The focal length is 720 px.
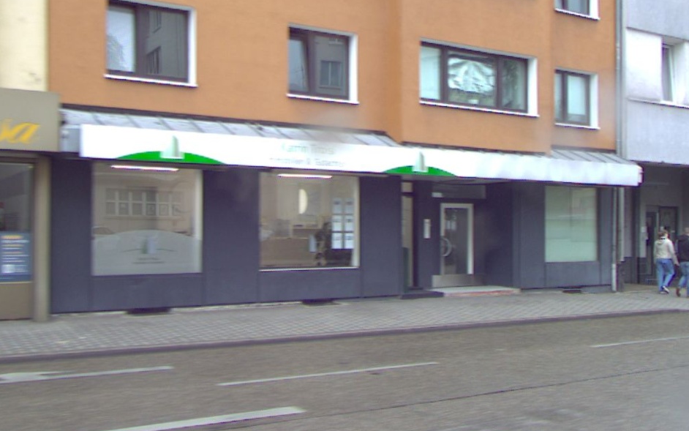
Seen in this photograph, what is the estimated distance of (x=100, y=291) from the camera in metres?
12.2

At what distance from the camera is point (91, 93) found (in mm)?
12025

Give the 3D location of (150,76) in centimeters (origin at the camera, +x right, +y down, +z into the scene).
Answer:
(-349, -239, 1264)

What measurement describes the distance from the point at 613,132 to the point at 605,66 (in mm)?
1684

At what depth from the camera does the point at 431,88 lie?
1606cm

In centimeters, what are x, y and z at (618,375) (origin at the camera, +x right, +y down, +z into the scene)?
(290, 164, 796)

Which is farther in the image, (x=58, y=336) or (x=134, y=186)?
(x=134, y=186)

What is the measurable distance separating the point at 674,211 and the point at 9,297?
21.3 meters

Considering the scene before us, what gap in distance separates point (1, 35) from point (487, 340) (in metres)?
8.99

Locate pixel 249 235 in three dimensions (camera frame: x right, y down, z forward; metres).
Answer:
(-1.87, 0.37, 13.85)

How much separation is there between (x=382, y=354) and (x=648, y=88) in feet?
48.8

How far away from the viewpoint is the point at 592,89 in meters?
19.6

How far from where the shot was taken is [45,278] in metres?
11.6

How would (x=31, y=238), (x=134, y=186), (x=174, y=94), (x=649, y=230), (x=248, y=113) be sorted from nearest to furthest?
(x=31, y=238)
(x=174, y=94)
(x=248, y=113)
(x=134, y=186)
(x=649, y=230)

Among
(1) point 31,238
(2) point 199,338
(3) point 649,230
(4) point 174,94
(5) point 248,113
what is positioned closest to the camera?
(2) point 199,338

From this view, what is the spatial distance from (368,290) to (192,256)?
405 cm

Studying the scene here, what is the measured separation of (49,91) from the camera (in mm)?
10912

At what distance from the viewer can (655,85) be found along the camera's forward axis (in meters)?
21.0

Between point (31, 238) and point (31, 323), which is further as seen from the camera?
point (31, 238)

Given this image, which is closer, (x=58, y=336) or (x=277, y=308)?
(x=58, y=336)

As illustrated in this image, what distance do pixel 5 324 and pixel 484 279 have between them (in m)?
11.7

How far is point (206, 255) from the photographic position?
1337 cm

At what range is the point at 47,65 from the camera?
456 inches
